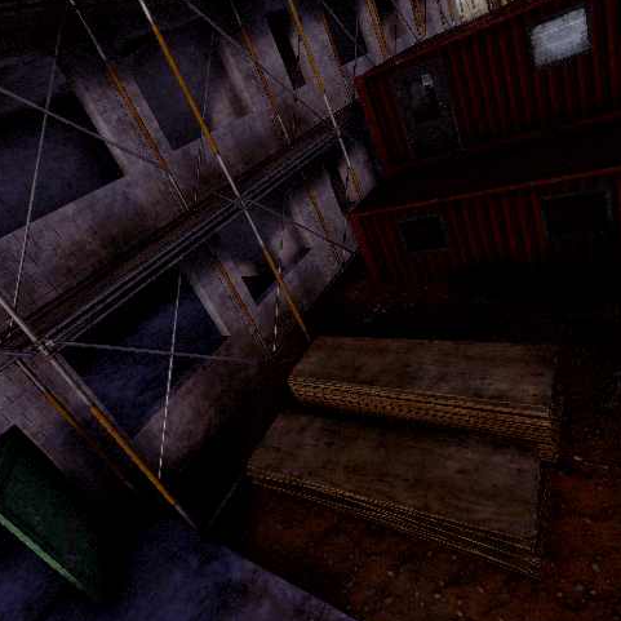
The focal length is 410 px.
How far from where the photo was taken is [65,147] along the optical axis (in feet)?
45.7

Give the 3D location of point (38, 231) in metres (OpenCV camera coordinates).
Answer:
(-4.30, -1.26, 6.36)

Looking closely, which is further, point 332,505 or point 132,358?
point 132,358

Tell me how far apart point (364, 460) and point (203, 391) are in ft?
13.3

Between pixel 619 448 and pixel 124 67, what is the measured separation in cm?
1009

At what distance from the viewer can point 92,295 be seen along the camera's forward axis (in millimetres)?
5878

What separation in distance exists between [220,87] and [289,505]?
1004 cm

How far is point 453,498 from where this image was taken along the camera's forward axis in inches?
211

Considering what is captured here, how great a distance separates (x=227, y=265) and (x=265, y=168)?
238cm

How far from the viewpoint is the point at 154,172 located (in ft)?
26.0

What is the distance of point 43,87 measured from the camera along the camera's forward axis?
10.5 meters

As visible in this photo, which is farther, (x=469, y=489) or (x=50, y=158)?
(x=50, y=158)

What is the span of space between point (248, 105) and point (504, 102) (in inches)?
237

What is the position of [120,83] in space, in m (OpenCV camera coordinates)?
(-3.42, -4.10, 7.09)

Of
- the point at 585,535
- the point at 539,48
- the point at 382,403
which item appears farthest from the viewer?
the point at 539,48

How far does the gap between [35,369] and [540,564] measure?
7.25 meters

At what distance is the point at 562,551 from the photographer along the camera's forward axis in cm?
512

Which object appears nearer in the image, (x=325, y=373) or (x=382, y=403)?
(x=382, y=403)

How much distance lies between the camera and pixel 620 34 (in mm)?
7424

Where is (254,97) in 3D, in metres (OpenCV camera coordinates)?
(-1.42, -5.43, 10.09)

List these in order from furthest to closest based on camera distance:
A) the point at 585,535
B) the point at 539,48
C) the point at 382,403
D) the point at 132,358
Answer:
the point at 132,358 > the point at 539,48 > the point at 382,403 > the point at 585,535

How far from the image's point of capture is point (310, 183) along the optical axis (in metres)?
11.9

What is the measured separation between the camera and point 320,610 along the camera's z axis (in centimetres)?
551
